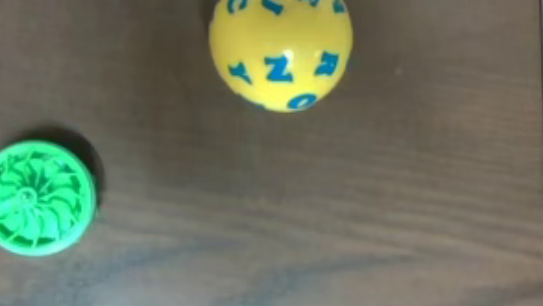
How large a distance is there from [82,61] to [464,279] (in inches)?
9.02

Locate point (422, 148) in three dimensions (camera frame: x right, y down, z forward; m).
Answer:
(0.081, -0.002, 0.324)

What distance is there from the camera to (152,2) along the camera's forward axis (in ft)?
1.02

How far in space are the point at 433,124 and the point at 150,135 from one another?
15.0cm

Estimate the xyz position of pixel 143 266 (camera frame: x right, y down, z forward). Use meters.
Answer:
(-0.064, 0.057, 0.297)

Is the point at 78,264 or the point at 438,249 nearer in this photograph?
the point at 78,264

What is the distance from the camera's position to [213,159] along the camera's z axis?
30.8 centimetres

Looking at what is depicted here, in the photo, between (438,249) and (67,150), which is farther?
(438,249)

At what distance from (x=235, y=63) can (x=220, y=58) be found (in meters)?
0.01

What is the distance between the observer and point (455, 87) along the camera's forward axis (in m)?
0.33

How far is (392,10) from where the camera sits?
0.33 m

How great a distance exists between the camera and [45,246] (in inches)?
10.67

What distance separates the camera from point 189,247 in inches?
11.86

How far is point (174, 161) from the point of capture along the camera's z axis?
305 millimetres

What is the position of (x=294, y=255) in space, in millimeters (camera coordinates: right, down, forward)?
(12, 53, 308)

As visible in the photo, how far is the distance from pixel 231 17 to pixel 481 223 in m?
0.17

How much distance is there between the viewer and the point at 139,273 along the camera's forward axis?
297 mm

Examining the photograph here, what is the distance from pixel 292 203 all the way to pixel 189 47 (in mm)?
95

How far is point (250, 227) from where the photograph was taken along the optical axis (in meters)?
0.31

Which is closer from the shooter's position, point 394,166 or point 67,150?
point 67,150

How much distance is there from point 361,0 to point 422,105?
65 millimetres
